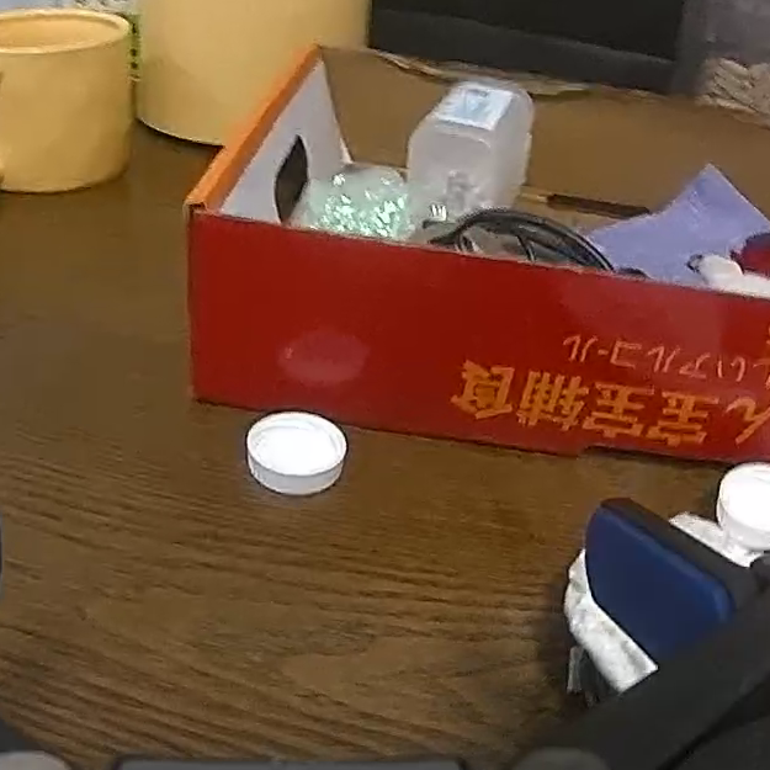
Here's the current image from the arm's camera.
### right or left: where does the white cap at (296, 451) have to go to get to the red box at (548, 346)?
right

### Is the white cap at (296, 451) less than 1 centimetre wide from edge to edge? (yes/no)
No

